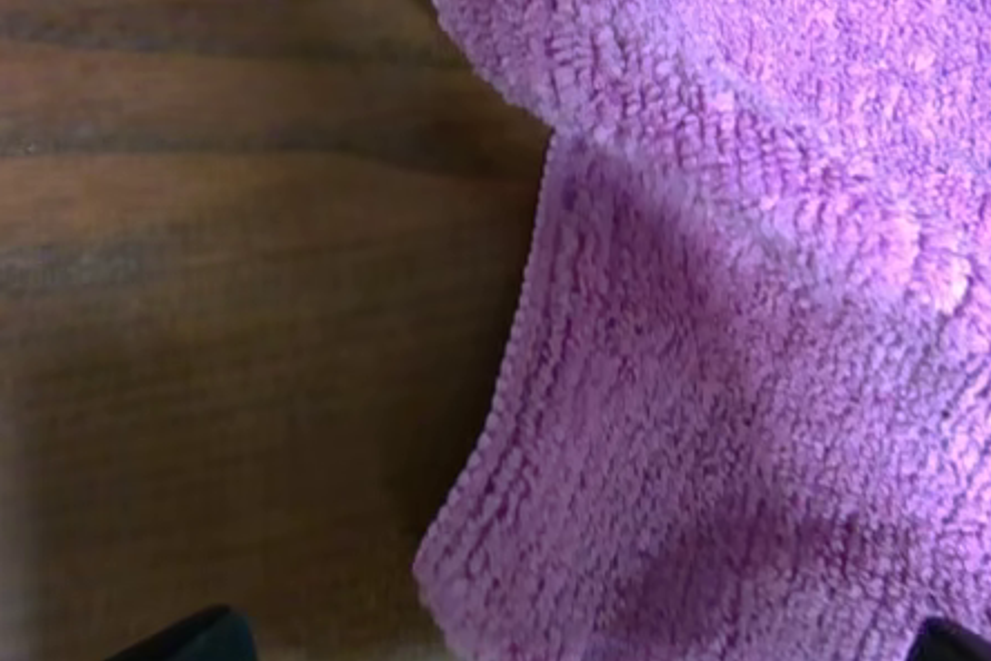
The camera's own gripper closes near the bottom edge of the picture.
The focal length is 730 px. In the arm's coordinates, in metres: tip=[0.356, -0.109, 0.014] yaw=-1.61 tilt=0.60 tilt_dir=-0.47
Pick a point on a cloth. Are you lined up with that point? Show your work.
Cloth: pixel (889, 394)
Spot straight below the gripper: (539, 622)
Error right in the image ≈ 0.056 m
Error up in the image ≈ 0.036 m
Image right, in the arm's axes = (cos(yaw), sin(yaw)) = (cos(-1.61), sin(-1.61)) = (-0.039, -0.999)
Image up, in the arm's axes = (-sin(yaw), cos(yaw)) = (0.999, -0.039)
Move = error right × image right + error up × image up = 0.056 × (-0.039, -0.999) + 0.036 × (0.999, -0.039) = (0.034, -0.057) m
Target = tip + move = (0.356, -0.109) + (0.034, -0.057) = (0.390, -0.166) m
Distance to move = √(0.034² + (-0.057)²) = 0.066 m
Lined up (within 0.02 m)? 0.066 ≥ 0.02, so no
